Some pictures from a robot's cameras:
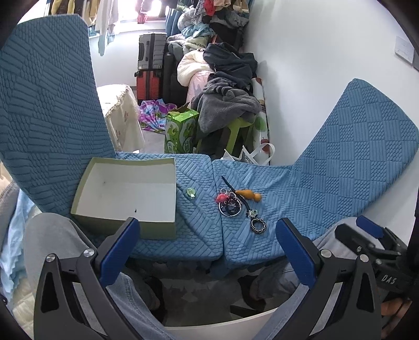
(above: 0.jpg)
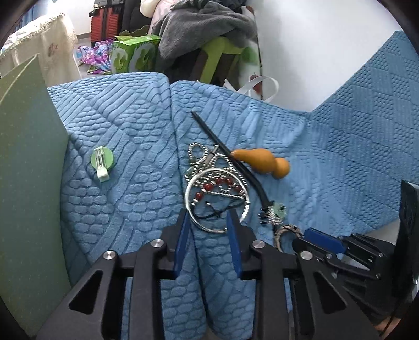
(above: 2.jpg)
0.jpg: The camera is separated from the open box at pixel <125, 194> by 42.3 centimetres.
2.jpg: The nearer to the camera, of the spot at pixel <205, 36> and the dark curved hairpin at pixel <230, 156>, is the dark curved hairpin at pixel <230, 156>.
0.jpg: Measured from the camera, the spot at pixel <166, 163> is 40.5 centimetres away.
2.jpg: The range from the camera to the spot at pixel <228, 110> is 23.1 centimetres.
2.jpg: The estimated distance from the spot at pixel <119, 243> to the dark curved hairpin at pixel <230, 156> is 14.6 centimetres.
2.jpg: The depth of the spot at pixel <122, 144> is 14.9 centimetres.
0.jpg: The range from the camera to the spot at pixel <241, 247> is 37.4 centimetres.
